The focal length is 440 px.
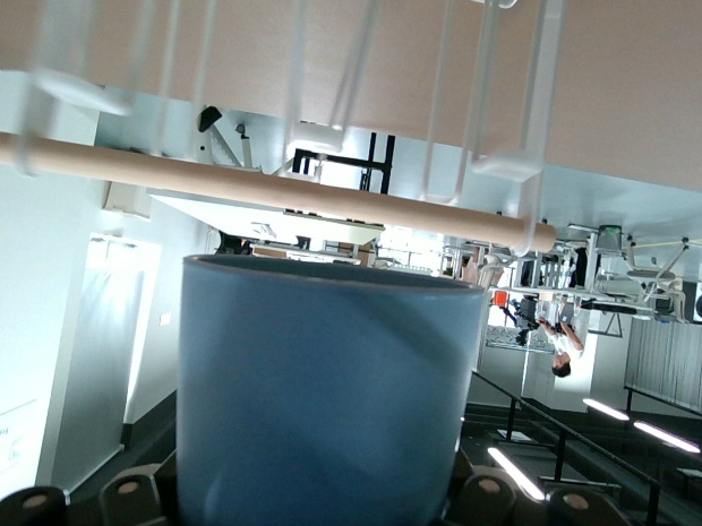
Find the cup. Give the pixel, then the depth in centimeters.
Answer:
(326, 397), 8.4 centimeters

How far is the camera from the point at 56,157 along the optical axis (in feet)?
0.634

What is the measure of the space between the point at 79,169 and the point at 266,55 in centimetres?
26.9

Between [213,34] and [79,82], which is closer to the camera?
[79,82]

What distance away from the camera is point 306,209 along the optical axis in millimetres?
203

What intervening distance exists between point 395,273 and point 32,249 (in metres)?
2.448

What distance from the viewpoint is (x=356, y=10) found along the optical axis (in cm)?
32.3

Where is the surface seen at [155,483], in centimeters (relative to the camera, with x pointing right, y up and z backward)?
(-5.2, -5.9, -11.5)

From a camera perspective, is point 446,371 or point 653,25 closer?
point 446,371

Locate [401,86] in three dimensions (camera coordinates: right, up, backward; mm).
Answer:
(50, 176, -437)

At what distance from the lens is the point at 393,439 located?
0.089 metres

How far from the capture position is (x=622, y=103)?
409mm

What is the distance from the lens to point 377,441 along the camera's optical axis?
0.087m

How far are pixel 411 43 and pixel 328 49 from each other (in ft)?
0.244

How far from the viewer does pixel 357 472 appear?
0.286 feet

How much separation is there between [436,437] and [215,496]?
0.160ft

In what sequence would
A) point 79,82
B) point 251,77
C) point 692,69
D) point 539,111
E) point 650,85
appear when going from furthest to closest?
point 251,77 → point 539,111 → point 650,85 → point 692,69 → point 79,82

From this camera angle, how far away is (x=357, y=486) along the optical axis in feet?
0.287
